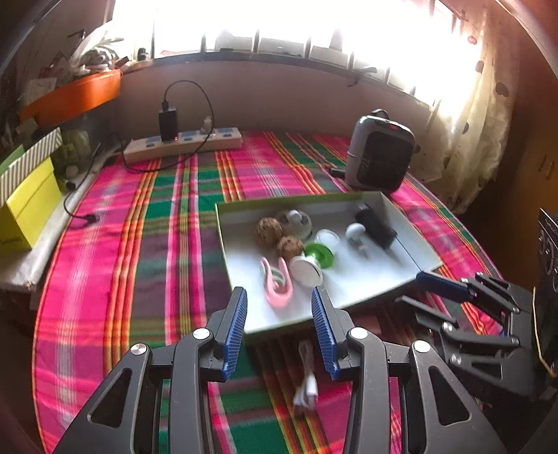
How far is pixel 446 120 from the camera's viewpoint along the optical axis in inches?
20.84

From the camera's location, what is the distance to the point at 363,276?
225 mm

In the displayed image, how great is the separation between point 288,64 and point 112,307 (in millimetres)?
615

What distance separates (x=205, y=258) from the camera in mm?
215

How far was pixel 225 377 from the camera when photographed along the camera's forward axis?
2.55 inches

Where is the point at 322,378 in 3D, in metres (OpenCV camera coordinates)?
(0.036, 0.114, 0.145)

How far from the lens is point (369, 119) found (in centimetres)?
28.3

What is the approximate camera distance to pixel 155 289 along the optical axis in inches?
7.07

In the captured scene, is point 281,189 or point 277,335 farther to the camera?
point 281,189

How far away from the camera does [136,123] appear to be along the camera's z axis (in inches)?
16.53

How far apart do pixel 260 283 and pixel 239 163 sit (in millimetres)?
252

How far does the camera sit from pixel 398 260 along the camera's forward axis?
248 millimetres

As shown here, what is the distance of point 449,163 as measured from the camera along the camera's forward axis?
600mm

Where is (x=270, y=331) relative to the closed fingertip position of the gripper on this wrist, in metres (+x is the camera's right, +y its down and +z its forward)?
(-0.006, 0.031, 0.011)

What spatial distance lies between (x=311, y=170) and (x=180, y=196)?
0.232 m

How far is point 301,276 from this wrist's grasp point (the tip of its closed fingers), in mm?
73

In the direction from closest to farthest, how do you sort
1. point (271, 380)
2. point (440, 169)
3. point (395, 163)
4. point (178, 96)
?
1. point (271, 380)
2. point (395, 163)
3. point (178, 96)
4. point (440, 169)

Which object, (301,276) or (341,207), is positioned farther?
(341,207)

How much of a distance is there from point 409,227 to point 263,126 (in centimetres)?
46.0

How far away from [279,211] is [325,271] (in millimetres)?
91

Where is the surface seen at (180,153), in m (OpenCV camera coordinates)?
(-0.197, -0.169, 0.376)

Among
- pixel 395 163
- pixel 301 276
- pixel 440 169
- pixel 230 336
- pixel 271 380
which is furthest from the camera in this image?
pixel 440 169

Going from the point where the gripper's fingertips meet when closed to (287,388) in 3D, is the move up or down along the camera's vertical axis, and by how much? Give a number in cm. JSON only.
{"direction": "down", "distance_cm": 8.2}

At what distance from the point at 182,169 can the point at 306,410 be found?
0.379 m

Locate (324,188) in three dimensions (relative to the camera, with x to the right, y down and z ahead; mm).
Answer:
(76, -82, 346)

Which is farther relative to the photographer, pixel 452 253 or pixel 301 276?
pixel 452 253

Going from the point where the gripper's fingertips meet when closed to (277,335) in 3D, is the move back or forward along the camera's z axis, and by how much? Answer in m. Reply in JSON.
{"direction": "forward", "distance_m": 0.022}
